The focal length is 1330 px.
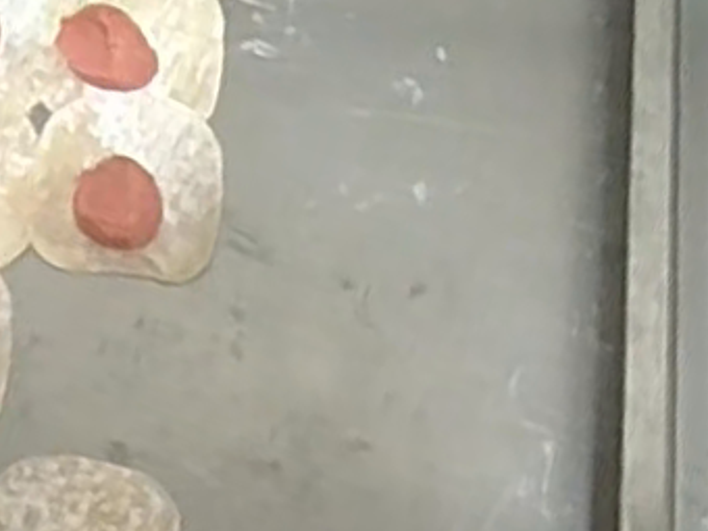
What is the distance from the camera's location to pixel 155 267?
1.716ft

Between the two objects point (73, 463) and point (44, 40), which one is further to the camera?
point (44, 40)

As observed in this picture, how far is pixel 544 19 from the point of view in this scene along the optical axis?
0.58 metres

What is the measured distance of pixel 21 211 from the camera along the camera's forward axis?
0.53 metres

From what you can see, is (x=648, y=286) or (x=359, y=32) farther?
(x=359, y=32)

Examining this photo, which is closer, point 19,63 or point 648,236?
point 648,236

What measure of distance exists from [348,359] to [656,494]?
0.13m

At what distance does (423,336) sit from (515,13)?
15.8 centimetres

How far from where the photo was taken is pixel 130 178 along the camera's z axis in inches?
20.58

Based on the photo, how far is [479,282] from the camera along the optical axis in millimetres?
531

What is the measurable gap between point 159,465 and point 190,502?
1.9cm

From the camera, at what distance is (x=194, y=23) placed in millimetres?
570

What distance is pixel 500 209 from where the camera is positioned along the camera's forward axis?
54.6 cm

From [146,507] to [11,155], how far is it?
0.518 feet

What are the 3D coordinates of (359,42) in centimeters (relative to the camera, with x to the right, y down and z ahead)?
(0.2, -9.6, 57.5)

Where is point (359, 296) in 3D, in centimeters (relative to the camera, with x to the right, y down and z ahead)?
(0.2, 1.2, 52.7)

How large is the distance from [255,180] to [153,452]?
0.12 m

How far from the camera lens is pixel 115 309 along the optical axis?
516 millimetres

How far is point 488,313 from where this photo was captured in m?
0.53

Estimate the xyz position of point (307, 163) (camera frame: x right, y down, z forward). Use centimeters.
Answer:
(-1.9, -4.2, 54.9)

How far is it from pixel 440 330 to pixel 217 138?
0.12 m
